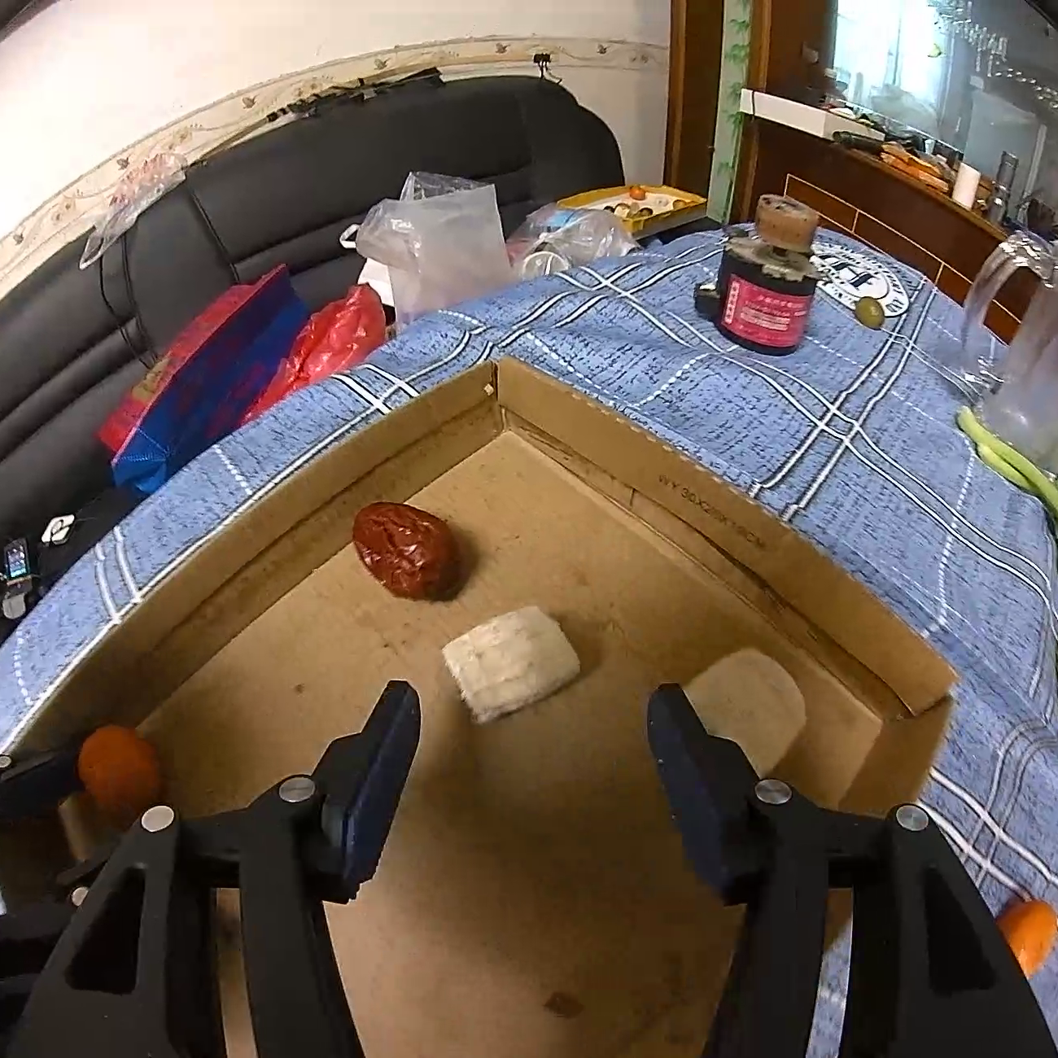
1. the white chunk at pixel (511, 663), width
About 1.3 inches across.
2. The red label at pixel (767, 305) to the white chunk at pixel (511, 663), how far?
They're about 9.1 inches apart.
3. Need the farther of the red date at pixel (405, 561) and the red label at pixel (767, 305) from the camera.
The red label, it's more distant.
